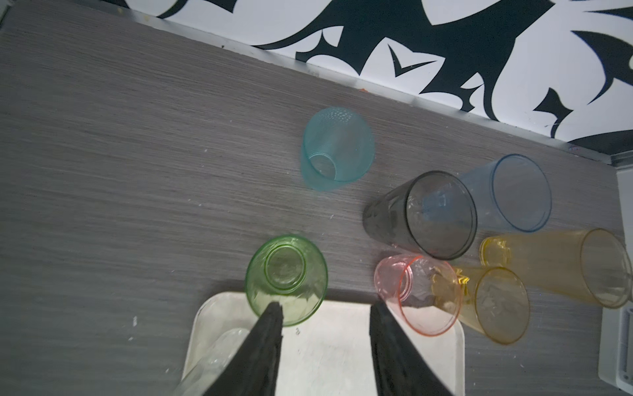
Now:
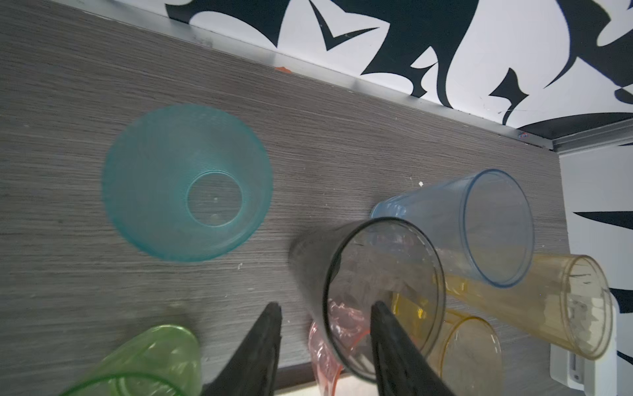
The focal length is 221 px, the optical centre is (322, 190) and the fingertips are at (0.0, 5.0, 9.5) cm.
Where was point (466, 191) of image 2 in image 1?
[493, 167]
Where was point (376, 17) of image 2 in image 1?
[435, 54]
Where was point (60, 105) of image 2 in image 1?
[245, 110]
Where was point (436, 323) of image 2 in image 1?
[468, 241]
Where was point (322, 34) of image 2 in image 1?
[393, 66]
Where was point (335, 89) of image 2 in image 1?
[400, 104]
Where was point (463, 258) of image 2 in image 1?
[494, 213]
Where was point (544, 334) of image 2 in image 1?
[564, 288]
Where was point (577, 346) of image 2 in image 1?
[594, 295]
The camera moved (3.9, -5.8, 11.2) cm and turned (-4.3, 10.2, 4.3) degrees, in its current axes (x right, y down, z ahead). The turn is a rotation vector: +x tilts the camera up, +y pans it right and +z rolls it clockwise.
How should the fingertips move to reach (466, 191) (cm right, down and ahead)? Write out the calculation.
In image 1: (493, 167)
Lens distortion: small
Without the rotation = (493, 167) rotated by (4.3, -10.2, -4.3) degrees = (436, 143)
Shift in y = 143 - 191 = -48 px
Pixels from centre = 143 - 190 = -47 px
Depth = (focal length * move down - pixels from centre * move ahead) / shift = (221 * (-5.8) - (-47) * 11.2) / (-48) = (-1281.8 - (-526.4)) / (-48) = -755.4 / (-48) = 15.7 cm
Right of the camera = (x - centre x) * depth / focal length = (466 - 322) * 15.7 / 221 = 10.2 cm
Down from the camera = (y - centre y) * depth / focal length = (191 - 190) * 15.7 / 221 = 0.1 cm
From the fingertips = (right, down, depth) - fingertips = (10.2, 0.1, 15.7) - (0.0, 5.0, 9.5) = (10.2, -4.9, 6.2) cm
Between the fingers? no
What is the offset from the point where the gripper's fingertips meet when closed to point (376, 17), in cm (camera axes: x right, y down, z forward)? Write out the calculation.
In image 1: (435, 54)
Lens distortion: small, but non-square pixels can throw off triangulation
Estimated depth ≈ 23.6 cm
Right of the camera ≈ 5.7 cm
Down from the camera ≈ -17.3 cm
From the fingertips = (right, down, depth) - fingertips = (5.7, -17.3, 23.6) - (0.0, 5.0, 9.5) = (5.7, -22.3, 14.1) cm
Between the fingers? no
